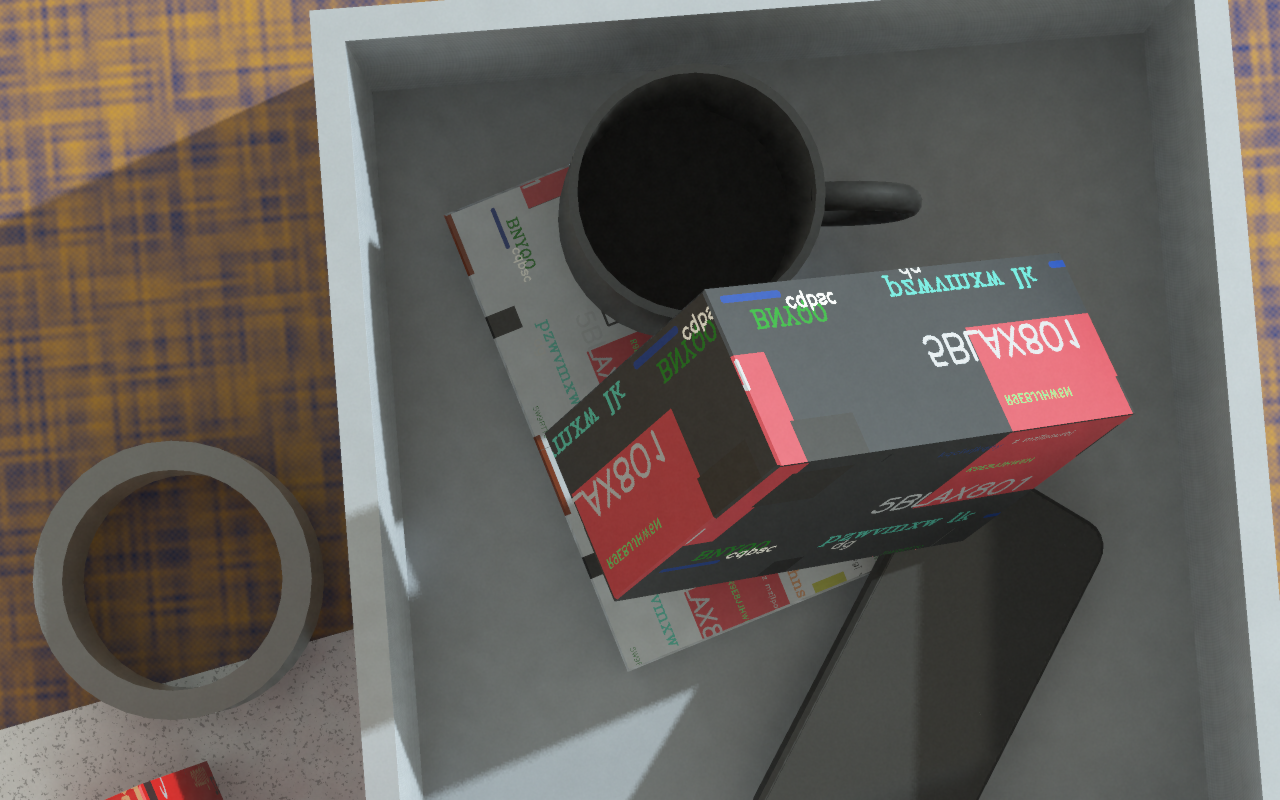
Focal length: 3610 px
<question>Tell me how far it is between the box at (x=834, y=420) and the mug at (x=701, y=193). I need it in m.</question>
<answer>Roughly 0.18m.</answer>
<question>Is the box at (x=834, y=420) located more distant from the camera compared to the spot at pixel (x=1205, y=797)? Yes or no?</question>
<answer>No.</answer>
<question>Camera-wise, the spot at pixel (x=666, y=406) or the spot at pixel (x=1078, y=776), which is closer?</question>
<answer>The spot at pixel (x=666, y=406).</answer>
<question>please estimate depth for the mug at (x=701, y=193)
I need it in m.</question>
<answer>Roughly 1.25m.</answer>
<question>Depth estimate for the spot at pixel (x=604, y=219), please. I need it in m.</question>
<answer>Roughly 1.25m.</answer>
